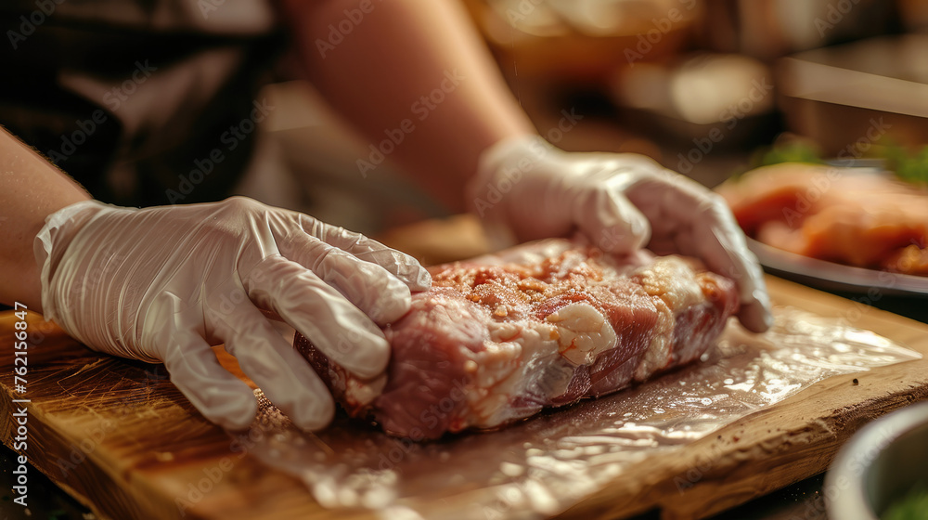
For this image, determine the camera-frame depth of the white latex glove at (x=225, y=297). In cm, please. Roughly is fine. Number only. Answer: 49
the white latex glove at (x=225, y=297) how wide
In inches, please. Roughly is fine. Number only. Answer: 5
